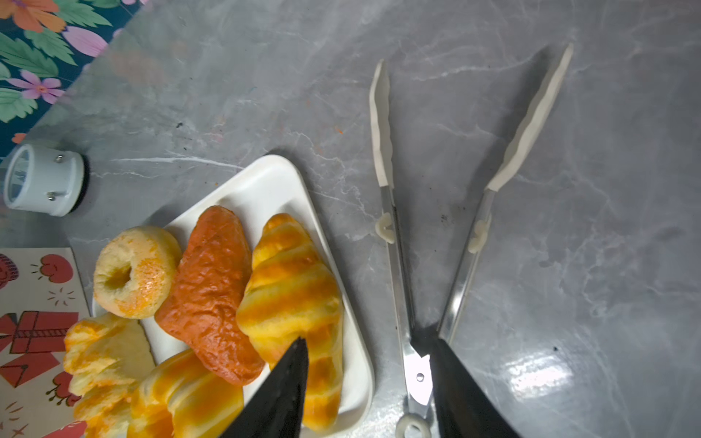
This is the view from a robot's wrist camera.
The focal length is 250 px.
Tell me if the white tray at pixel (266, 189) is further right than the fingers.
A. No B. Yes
A

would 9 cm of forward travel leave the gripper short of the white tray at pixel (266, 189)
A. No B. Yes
B

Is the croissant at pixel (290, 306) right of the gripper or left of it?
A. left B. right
A

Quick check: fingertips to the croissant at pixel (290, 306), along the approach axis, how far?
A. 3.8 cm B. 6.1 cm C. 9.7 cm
B

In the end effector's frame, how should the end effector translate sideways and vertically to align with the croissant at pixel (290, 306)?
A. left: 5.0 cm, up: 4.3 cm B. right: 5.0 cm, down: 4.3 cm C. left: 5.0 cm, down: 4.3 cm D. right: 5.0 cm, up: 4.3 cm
C

